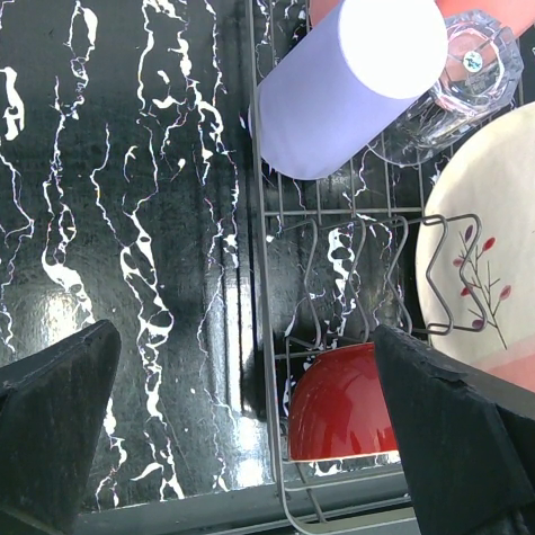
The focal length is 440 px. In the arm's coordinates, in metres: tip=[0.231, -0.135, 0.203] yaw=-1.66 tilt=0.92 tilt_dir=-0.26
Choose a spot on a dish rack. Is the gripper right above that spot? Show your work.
Dish rack: at (299, 346)
Where the gripper would land: (194, 308)
Offset right in the picture ≈ 0.085 m
Offset up in the picture ≈ -0.030 m
Picture right, in the arm's axes = (cos(yaw), sin(yaw)) = (cos(-1.66), sin(-1.66)) = (-0.089, -0.996)
Picture up, in the arm's axes = (-sin(yaw), cos(yaw)) = (0.996, -0.089)
Move = offset right · picture right + offset up · picture up = 0.085 · (-0.089, -0.996) + (-0.030) · (0.996, -0.089) = (-0.037, -0.082) m
New position = tip + move = (0.231, -0.135) + (-0.037, -0.082) = (0.194, -0.217) m
Distance to move = √((-0.037)² + (-0.082)²) = 0.090 m
Lined up (within 0.02 m)? 0.090 ≥ 0.02, so no
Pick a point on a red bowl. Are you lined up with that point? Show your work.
Red bowl: at (338, 410)
Where the gripper would land: (194, 308)
Offset right in the picture ≈ 0.073 m
Offset up in the picture ≈ -0.054 m
Picture right, in the arm's axes = (cos(yaw), sin(yaw)) = (cos(-1.66), sin(-1.66)) = (-0.089, -0.996)
Picture up, in the arm's axes = (-sin(yaw), cos(yaw)) = (0.996, -0.089)
Move = offset right · picture right + offset up · picture up = 0.073 · (-0.089, -0.996) + (-0.054) · (0.996, -0.089) = (-0.060, -0.068) m
New position = tip + move = (0.231, -0.135) + (-0.060, -0.068) = (0.171, -0.203) m
Distance to move = √((-0.060)² + (-0.068)²) = 0.091 m
Lined up (within 0.02 m)? 0.091 ≥ 0.02, so no
